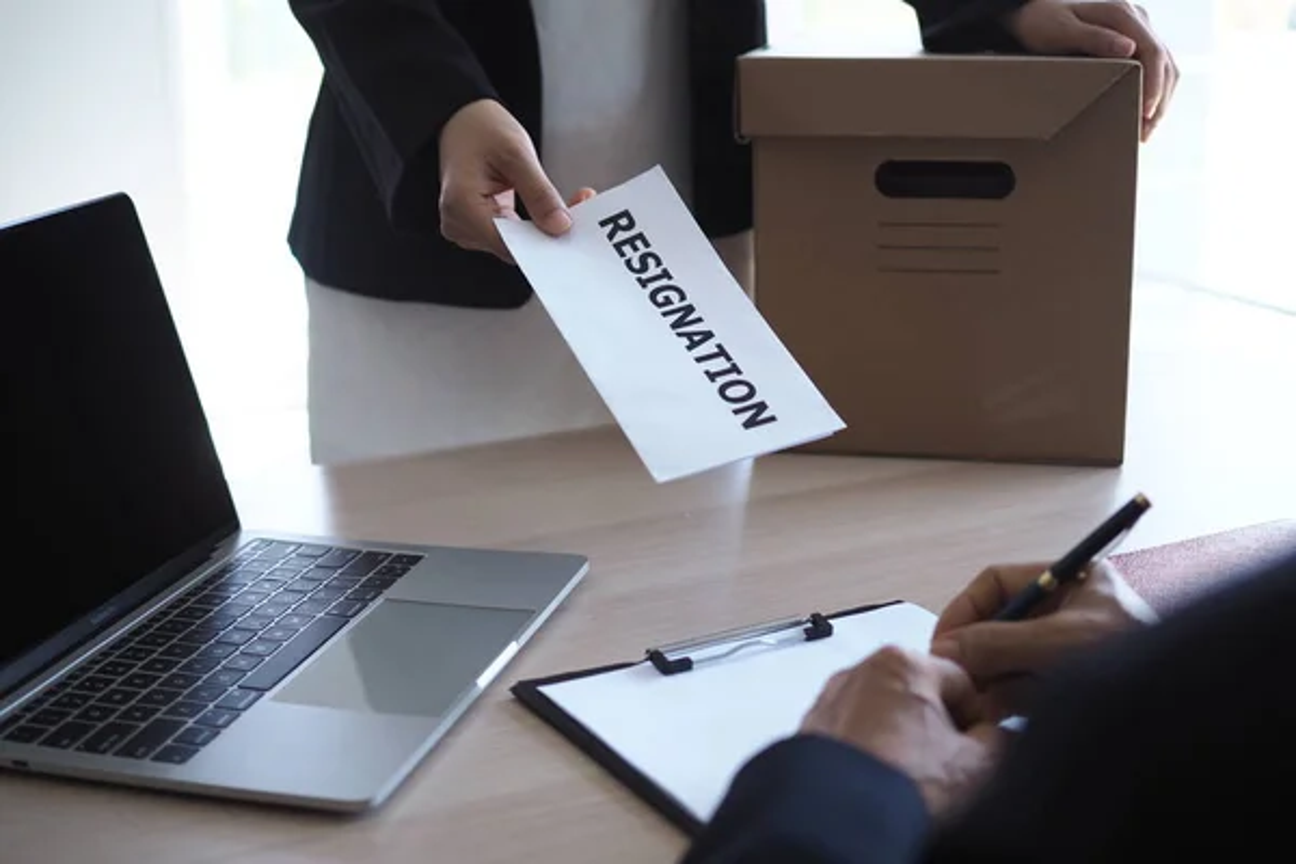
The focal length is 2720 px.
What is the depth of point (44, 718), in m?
1.476
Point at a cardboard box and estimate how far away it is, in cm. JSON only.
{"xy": [951, 245], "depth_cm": 189.5}
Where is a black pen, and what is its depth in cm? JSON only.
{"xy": [1076, 558], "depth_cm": 147.1}
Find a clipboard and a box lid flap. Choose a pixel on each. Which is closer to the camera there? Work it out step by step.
Clipboard: pixel (713, 666), depth ≈ 153.8 cm
Box lid flap: pixel (916, 93), depth ≈ 184.9 cm
Comparison: 153.8 < 184.9
Closer: clipboard
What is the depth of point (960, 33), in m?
1.995
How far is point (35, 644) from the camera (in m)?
1.512
